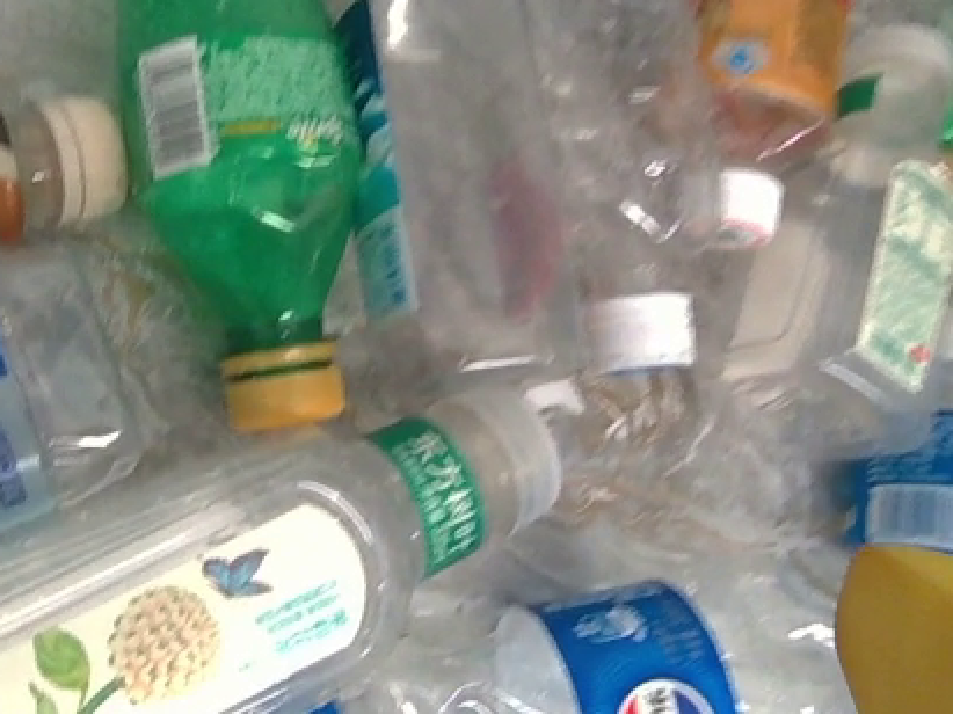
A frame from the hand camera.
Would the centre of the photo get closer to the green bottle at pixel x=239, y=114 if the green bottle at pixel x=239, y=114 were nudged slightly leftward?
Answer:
no
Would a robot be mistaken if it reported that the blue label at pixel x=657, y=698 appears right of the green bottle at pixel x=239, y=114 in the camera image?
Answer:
no
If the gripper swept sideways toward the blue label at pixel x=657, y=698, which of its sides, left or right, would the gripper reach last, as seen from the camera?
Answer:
right
